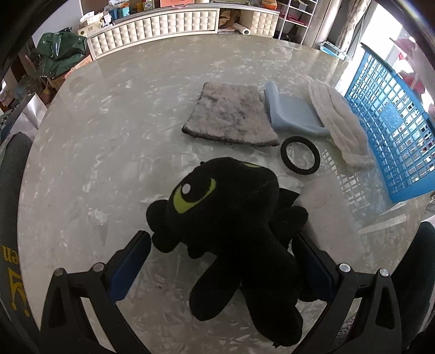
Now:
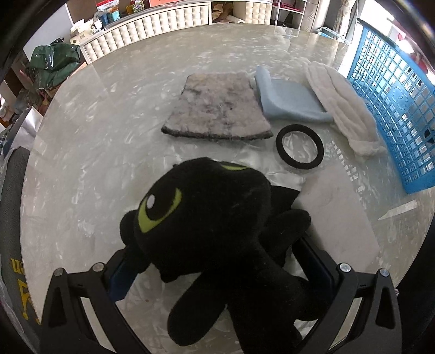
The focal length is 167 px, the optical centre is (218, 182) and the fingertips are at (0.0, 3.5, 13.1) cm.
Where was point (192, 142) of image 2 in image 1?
[209, 143]
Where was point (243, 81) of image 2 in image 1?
[255, 94]
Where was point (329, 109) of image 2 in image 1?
[327, 125]
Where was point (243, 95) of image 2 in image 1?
[254, 107]
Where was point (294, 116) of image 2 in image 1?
[296, 129]
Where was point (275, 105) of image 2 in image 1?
[281, 118]
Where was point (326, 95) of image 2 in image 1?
[325, 112]
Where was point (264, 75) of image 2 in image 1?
[273, 90]
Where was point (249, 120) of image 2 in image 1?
[259, 130]
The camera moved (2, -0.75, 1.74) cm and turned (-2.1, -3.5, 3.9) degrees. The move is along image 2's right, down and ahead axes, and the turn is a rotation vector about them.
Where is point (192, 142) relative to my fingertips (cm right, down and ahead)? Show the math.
In image 1: (209, 143)
Lens distortion: small
With the camera's turn undone = (209, 143) rotated by (2.1, 3.5, -3.9) degrees = (216, 137)
Disparity in x = 216 - 192 = 24 px
Pixels from centre = 216 - 218 = -2 px
Depth = (focal length × move right - pixels from centre × move ahead) / disparity = (167 × 2 - (-2) × 1.74) / 24 = (334 - (-3.48)) / 24 = 337.48 / 24 = 14.1 cm
Right of the camera ≈ -2.3 cm
Down from the camera ≈ -3.5 cm
From the fingertips = (right, down, depth) - fingertips = (-2.3, -3.5, 14.1) - (0.0, 3.5, 13.1) = (-2.3, -7.0, 1.0) cm
Between the fingers? no
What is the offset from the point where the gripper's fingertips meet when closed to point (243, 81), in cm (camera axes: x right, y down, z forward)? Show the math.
In image 1: (255, 94)
Lens distortion: significant, but it mostly cancels in the depth
With the camera's turn undone = (255, 94) rotated by (2.1, 3.5, -3.9) degrees = (260, 82)
Disparity in x = 260 - 243 = 17 px
Pixels from centre = 260 - 218 = 42 px
Depth = (focal length × move right - pixels from centre × move ahead) / disparity = (167 × 2 - 42 × 1.74) / 17 = (334 - 73.08) / 17 = 260.92 / 17 = 15.3 cm
Right of the camera ≈ 2.7 cm
Down from the camera ≈ -10.8 cm
From the fingertips = (right, down, depth) - fingertips = (2.7, -10.8, 15.3) - (0.0, 3.5, 13.1) = (2.7, -14.3, 2.2) cm
Between the fingers? no
